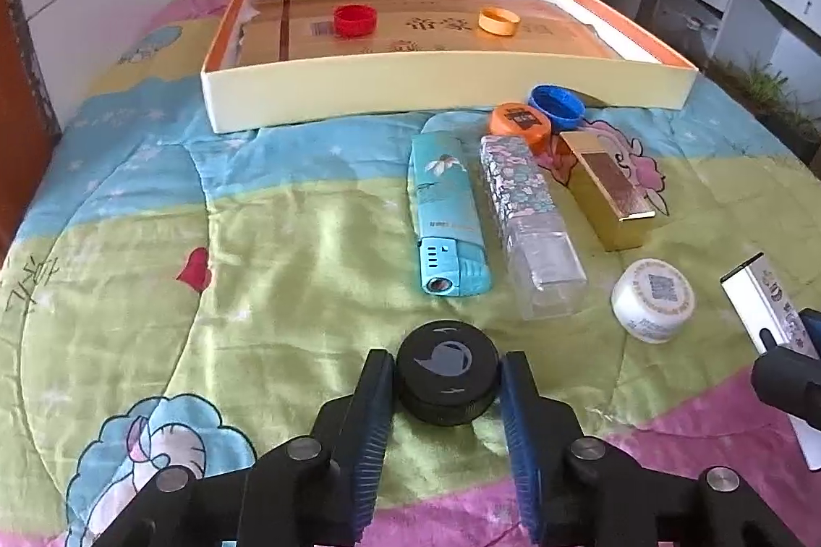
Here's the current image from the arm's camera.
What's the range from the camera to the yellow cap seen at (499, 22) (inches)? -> around 11.5 in
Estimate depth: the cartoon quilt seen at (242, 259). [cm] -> around 14.7 cm
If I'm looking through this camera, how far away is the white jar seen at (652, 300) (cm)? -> around 14.0 cm
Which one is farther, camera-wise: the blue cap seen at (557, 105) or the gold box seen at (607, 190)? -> the blue cap
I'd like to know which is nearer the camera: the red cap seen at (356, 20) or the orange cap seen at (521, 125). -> the orange cap
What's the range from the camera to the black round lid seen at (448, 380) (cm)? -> around 11.6 cm
